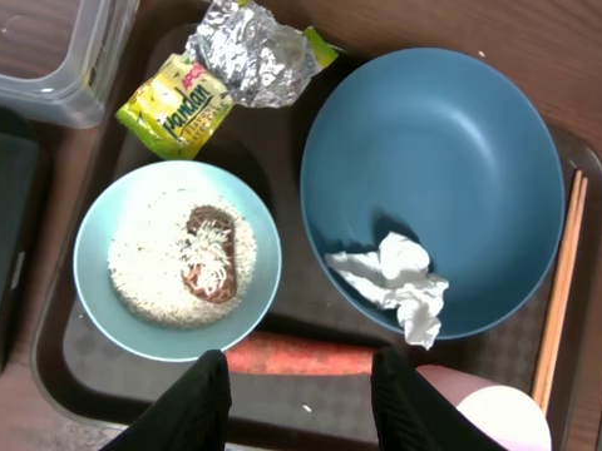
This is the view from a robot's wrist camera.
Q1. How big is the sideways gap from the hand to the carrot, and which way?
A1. Left: 1.9 centimeters

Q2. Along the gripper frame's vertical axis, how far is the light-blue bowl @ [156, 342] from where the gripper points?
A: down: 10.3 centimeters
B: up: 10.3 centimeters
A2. A: down: 10.3 centimeters

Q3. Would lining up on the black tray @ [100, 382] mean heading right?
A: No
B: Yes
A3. A: No

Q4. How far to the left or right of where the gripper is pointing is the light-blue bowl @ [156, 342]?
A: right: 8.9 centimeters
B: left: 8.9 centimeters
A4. B: left: 8.9 centimeters

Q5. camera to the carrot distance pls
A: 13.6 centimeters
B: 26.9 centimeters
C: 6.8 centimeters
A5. B: 26.9 centimeters

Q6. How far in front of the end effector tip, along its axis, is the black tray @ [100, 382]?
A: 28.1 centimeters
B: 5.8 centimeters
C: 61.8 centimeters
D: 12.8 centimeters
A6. D: 12.8 centimeters

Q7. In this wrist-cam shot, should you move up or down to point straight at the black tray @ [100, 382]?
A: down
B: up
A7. A: down

